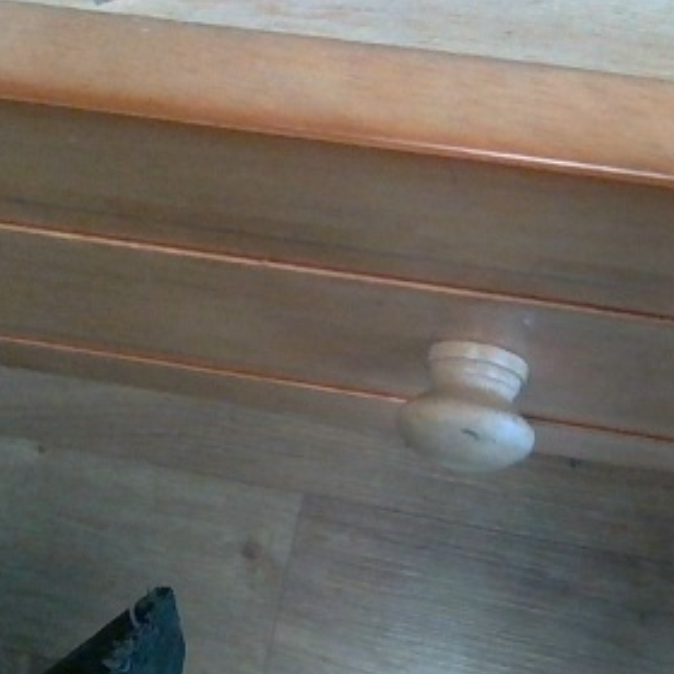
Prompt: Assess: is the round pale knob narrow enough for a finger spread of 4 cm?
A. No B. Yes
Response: B

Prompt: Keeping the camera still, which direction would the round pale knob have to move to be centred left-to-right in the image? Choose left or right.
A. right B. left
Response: B

